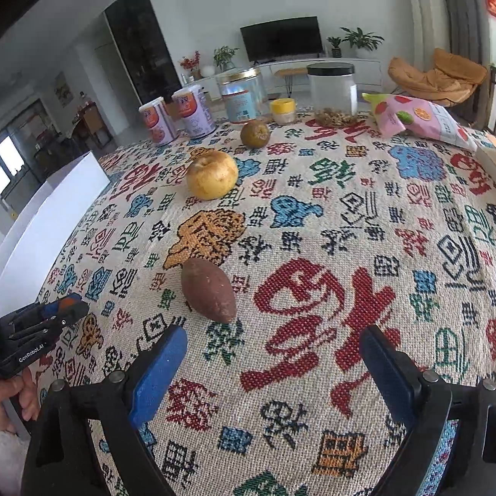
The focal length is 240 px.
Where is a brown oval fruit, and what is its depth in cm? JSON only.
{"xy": [206, 286], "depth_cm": 17.4}
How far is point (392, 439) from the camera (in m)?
0.11
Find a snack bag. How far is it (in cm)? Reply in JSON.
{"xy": [395, 112], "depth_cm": 28.0}
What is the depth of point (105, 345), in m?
0.20
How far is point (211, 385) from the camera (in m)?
0.16
